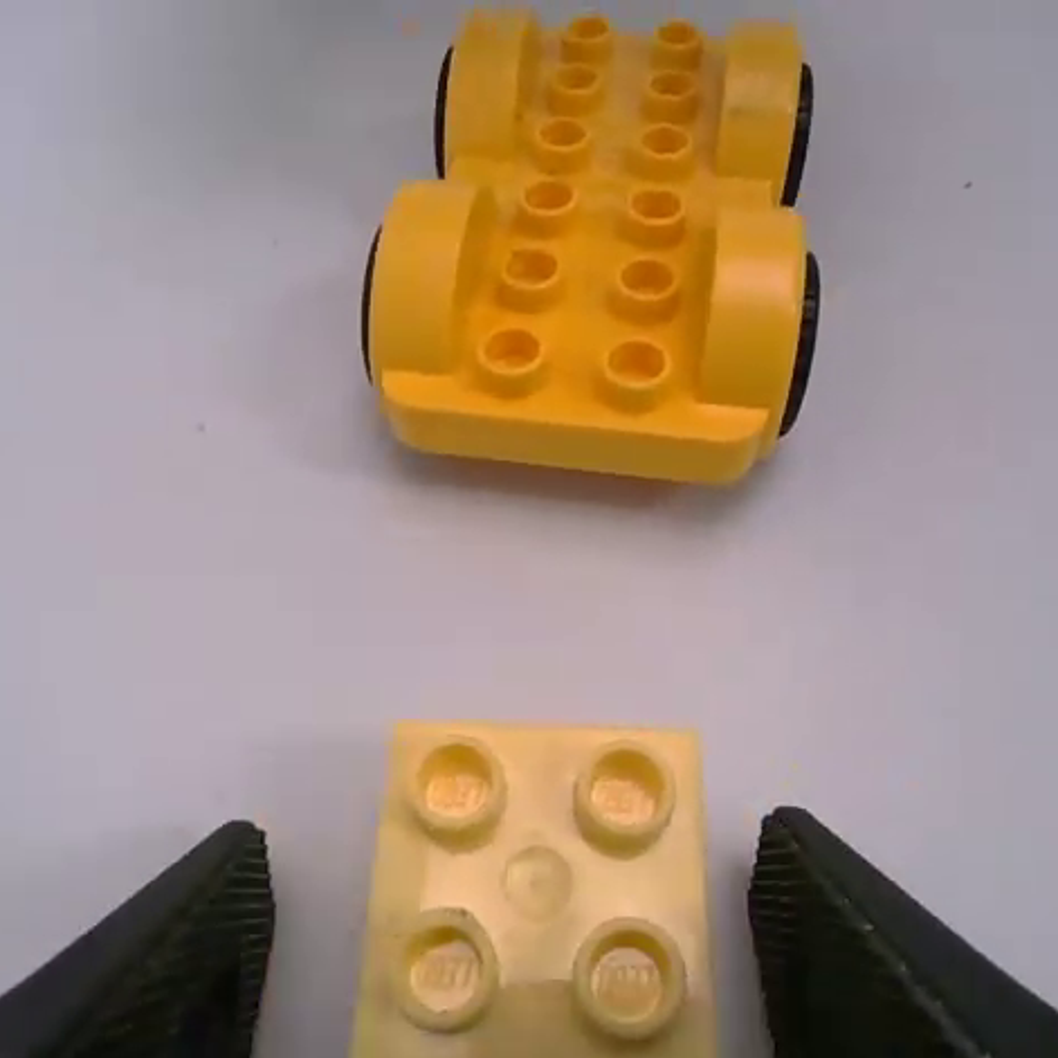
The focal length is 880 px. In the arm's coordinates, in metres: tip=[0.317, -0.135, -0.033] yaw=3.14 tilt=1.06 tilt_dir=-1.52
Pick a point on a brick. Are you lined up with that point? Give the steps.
Brick: pixel (537, 897)
Where the gripper would land if lowered vertically: (515, 865)
Offset right in the picture ≈ 0.003 m
Offset up in the picture ≈ -0.005 m
Picture right, in the arm's axes = (cos(yaw), sin(yaw)) = (cos(3.14), sin(3.14)) = (-1.000, 0.002)
Picture up, in the arm's axes = (-sin(yaw), cos(yaw)) = (-0.002, -1.000)
Move = offset right * picture right + offset up * picture up = 0.003 * (-1.000, 0.002) + (-0.005) * (-0.002, -1.000) = (-0.003, 0.005) m
New position = tip + move = (0.317, -0.135) + (-0.003, 0.005) = (0.314, -0.130) m
Distance to move = sqrt((-0.003)^2 + 0.005^2) = 0.006 m
Lined up (within 0.02 m)? 0.006 < 0.02, so yes
